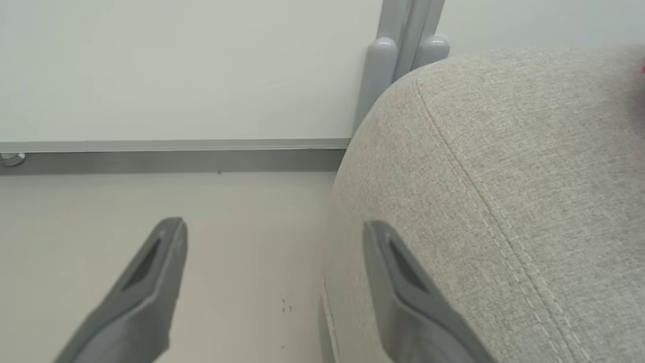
I need to know which is nearer the camera, the large grey fabric-upholstered seat at pixel (537, 250) or the spot at pixel (393, 131).

the large grey fabric-upholstered seat at pixel (537, 250)

Judge whether the pale wall panel at pixel (43, 8) lies more than 30 cm away from the camera.

yes

Depth estimate for the spot at pixel (314, 347), please.

54.4 cm

